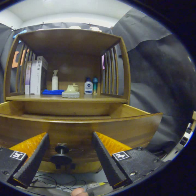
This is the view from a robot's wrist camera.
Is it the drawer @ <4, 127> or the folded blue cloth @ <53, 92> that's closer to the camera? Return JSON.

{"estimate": "drawer"}

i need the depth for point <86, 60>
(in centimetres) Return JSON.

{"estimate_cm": 65}

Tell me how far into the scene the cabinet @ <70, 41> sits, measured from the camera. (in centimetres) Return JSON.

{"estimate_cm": 40}

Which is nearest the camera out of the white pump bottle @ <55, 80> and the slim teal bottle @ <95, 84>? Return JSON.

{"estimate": "white pump bottle"}

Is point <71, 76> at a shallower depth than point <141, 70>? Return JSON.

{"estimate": true}

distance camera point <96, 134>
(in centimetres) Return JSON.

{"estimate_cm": 14}

